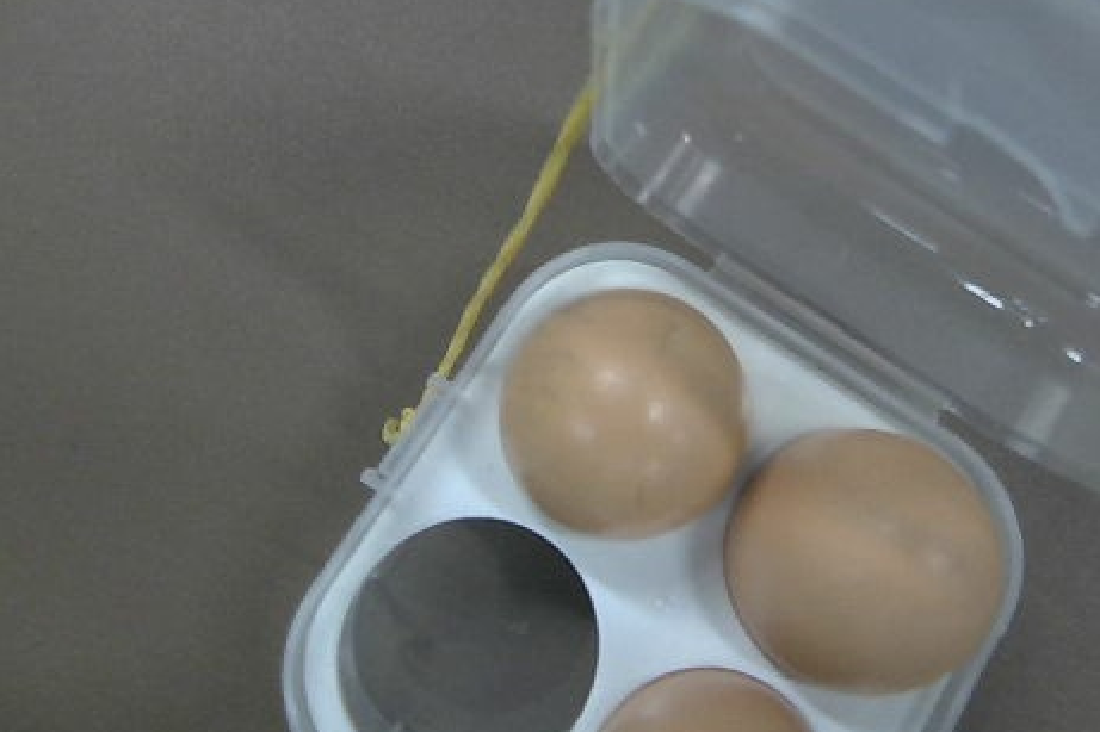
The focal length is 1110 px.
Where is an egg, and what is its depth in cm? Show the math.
Position in the image: (862, 542)
Edges: (726, 561), (1003, 561)
Size in pixels = 1003 - 726 = 277 px
Real size ≈ 4.4 cm
Distance from the camera = focal length × real size / size in pixels = 1110 × 4.4 / 277 = 17.6 cm
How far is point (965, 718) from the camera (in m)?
0.218
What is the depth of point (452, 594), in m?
0.211
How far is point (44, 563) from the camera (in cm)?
20.7
